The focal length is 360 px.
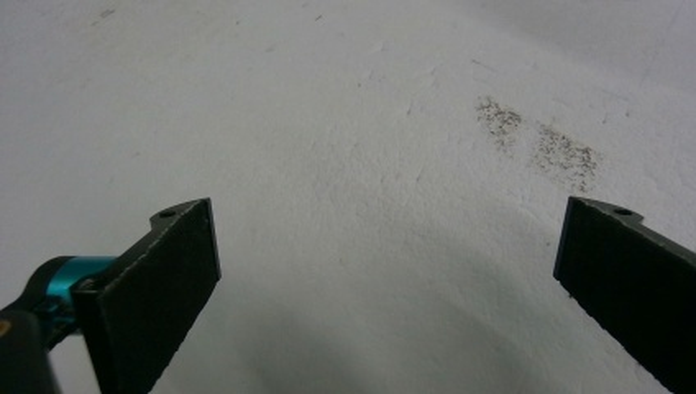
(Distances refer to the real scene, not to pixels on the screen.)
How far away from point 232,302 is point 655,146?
0.17 m

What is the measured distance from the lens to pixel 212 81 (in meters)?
0.17

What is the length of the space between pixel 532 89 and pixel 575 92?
0.056 ft

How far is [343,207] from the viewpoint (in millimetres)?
132

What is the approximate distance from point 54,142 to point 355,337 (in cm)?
15.9

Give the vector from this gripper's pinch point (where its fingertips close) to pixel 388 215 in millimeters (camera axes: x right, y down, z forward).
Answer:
(6, -2, 17)

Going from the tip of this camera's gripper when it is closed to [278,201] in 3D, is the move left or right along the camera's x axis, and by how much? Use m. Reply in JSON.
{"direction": "left", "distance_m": 0.035}

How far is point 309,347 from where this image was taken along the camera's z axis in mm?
110

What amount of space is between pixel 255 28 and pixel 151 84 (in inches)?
2.36

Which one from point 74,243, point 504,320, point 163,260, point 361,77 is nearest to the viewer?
point 163,260

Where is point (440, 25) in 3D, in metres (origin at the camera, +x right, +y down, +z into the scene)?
(0.047, -0.086, 0.177)

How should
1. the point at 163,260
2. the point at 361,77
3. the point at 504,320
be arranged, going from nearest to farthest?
the point at 163,260
the point at 504,320
the point at 361,77

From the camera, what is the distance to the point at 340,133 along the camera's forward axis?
0.15 meters

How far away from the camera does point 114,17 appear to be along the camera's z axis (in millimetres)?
205

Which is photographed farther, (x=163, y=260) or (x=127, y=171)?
(x=127, y=171)

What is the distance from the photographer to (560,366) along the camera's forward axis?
0.10 meters

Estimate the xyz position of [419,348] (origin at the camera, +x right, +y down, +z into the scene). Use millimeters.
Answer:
(22, 46, 107)

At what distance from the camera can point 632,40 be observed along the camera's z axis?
0.531 ft

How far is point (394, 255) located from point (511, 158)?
2.37 inches

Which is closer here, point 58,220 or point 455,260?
point 455,260

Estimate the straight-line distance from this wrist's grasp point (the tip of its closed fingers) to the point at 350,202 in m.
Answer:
0.02

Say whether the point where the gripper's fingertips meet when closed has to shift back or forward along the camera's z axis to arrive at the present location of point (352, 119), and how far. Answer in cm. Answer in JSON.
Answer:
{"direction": "forward", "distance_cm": 4.0}

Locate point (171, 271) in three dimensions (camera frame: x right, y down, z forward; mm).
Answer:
(-36, 15, 73)

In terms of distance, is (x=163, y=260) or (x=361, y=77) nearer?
(x=163, y=260)

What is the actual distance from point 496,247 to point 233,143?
0.363ft

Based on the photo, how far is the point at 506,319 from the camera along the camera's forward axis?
0.11m

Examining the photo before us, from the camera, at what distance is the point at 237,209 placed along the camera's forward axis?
0.14 m
